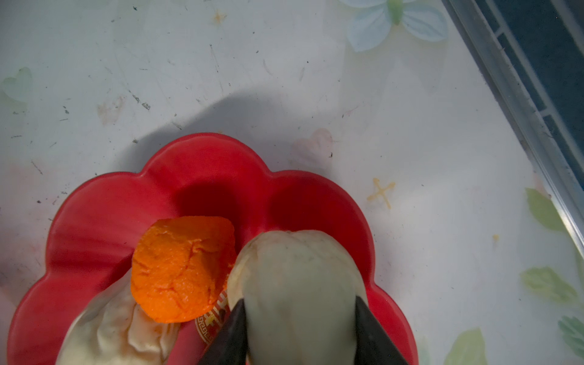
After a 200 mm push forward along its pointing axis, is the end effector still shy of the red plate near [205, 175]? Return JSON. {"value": false}
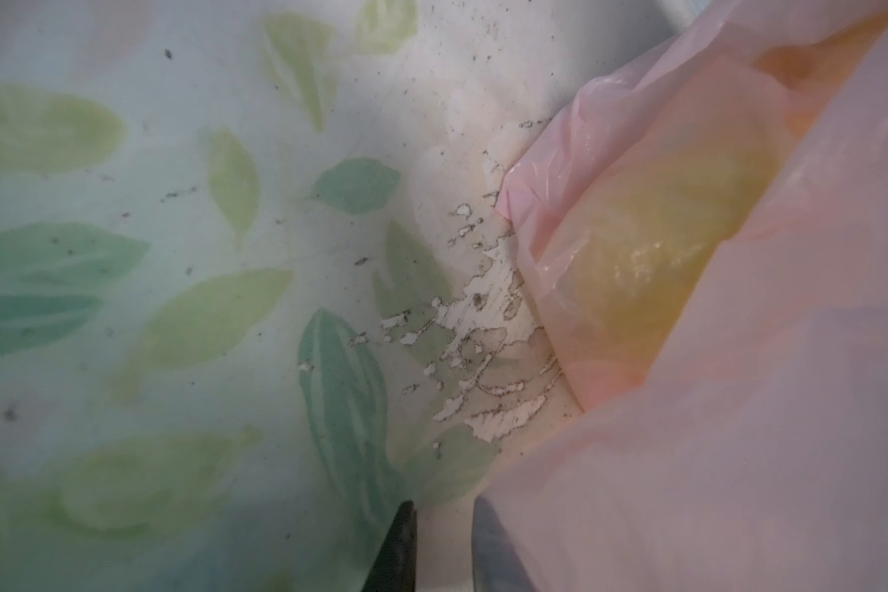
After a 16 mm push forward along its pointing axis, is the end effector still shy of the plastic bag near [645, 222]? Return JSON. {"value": true}
